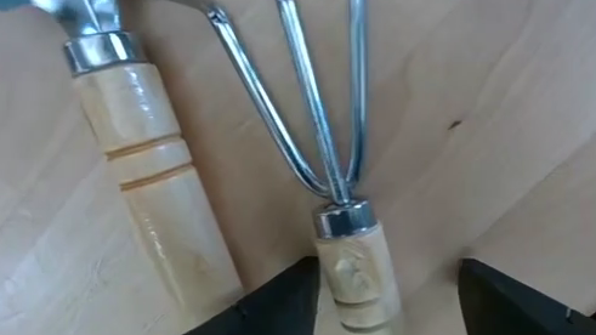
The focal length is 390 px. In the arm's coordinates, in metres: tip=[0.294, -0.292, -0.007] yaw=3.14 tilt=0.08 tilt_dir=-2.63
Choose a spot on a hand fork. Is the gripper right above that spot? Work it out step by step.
Hand fork: at (353, 270)
Going straight down, the gripper lands at: (387, 275)
Offset right in the image: about -0.011 m
Offset up in the image: about 0.008 m
Image right, in the arm's axes = (cos(yaw), sin(yaw)) = (cos(3.14), sin(3.14)) = (-1.000, 0.002)
Image up, in the arm's axes = (-sin(yaw), cos(yaw)) = (-0.002, -1.000)
Move = offset right * image right + offset up * image up = -0.011 * (-1.000, 0.002) + 0.008 * (-0.002, -1.000) = (0.011, -0.008) m
Goal = tip + move = (0.294, -0.292) + (0.011, -0.008) = (0.305, -0.300) m
Distance to move = sqrt(0.011^2 + (-0.008)^2) = 0.014 m
Lined up (within 0.02 m)? 0.014 < 0.02, so yes
